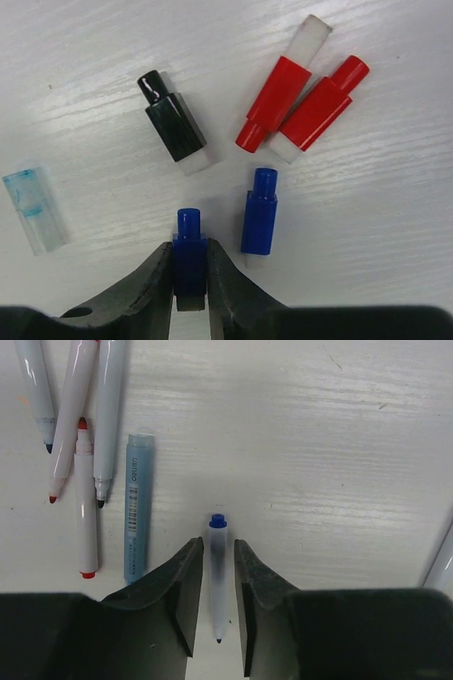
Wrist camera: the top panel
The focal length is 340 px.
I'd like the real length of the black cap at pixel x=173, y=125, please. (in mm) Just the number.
33
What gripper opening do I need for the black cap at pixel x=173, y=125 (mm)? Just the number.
14
